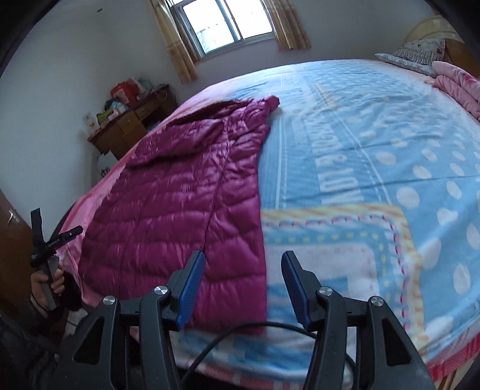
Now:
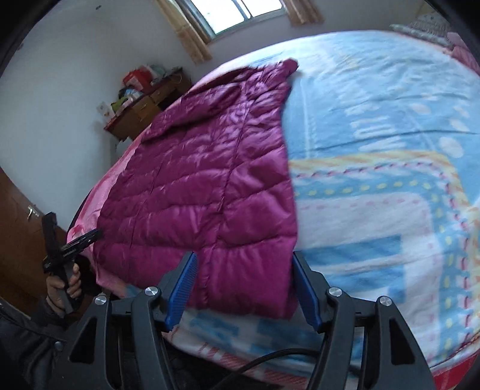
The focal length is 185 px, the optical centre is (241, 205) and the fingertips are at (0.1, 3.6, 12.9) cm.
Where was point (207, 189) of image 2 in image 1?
[191, 229]
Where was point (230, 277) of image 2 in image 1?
[213, 305]
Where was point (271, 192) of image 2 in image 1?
[245, 239]
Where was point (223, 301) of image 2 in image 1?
[207, 323]
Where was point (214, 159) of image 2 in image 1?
[198, 201]
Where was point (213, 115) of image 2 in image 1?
[197, 152]
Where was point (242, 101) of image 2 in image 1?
[224, 140]
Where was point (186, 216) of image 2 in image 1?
[173, 252]
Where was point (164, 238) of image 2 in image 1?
[154, 270]
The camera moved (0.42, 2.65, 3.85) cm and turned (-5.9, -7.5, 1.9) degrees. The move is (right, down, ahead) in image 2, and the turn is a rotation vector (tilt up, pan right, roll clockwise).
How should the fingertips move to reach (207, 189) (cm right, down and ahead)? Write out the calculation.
In image 1: (191, 229)
Lens distortion: too large to triangulate
Depth by eye ≈ 17.6 cm
Right of the camera = (x - centre x) × depth / focal length = (207 - 241) × 17.6 / 185 = -3.2 cm
Down from the camera = (y - centre y) × depth / focal length = (189 - 205) × 17.6 / 185 = -1.5 cm
Offset = (right, down, depth) - fingertips = (-3.2, -1.5, 17.6) - (0.1, 3.6, 12.9) = (-3.3, -5.1, 4.7) cm
Would closing now pinch that exact spot? no
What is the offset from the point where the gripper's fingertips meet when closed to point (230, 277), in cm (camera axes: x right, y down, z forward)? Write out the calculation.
In image 1: (213, 305)
Lens distortion: too large to triangulate
Depth by eye ≈ 11.8 cm
Right of the camera ≈ -0.8 cm
Down from the camera ≈ 4.9 cm
Offset = (right, down, depth) - fingertips = (-0.8, 4.9, 11.8) - (0.1, 3.6, 12.9) = (-0.9, 1.3, -1.1) cm
Would closing now pinch that exact spot? yes
